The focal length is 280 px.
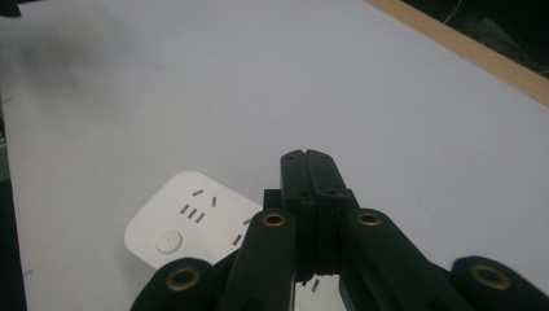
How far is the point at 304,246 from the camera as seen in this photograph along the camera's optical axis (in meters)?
0.077

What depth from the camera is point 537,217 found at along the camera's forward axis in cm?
23.4

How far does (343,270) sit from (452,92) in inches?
13.16

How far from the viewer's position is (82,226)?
0.209 metres

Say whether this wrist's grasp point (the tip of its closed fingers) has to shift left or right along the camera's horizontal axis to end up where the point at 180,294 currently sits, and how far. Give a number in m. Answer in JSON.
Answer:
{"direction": "left", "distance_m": 0.026}

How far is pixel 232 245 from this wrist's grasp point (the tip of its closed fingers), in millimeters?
88

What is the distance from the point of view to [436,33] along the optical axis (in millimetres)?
411

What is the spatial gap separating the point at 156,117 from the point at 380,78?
0.258m

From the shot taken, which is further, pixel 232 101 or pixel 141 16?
pixel 141 16

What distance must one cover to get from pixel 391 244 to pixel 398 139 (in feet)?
0.795

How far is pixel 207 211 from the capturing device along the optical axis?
0.617 ft

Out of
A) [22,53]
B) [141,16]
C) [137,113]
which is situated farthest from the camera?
[141,16]

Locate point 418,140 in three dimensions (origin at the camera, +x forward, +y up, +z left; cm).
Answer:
(28.0, 1.5, -14.4)

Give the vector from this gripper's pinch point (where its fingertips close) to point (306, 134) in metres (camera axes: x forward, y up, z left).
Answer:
(0.166, 0.027, -0.023)

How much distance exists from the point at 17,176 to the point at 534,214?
0.433 m

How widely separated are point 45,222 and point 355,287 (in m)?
0.239

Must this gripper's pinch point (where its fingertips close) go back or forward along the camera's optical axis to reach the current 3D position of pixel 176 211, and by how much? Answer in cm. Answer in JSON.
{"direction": "forward", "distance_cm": 7.5}

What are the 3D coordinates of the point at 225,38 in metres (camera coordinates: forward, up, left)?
(0.375, 0.156, 0.064)

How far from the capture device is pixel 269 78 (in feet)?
1.073

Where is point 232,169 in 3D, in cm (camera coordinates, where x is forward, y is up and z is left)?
(24.8, -1.2, 3.7)

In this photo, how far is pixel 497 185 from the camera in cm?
25.1

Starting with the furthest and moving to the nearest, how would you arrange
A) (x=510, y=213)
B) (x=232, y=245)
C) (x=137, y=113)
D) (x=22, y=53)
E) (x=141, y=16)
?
(x=141, y=16) > (x=22, y=53) > (x=137, y=113) > (x=510, y=213) > (x=232, y=245)

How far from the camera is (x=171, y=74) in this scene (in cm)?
32.3

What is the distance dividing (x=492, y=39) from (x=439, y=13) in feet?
1.119

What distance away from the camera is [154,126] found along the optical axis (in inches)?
10.77

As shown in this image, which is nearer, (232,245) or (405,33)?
(232,245)

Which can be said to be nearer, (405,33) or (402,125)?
(402,125)
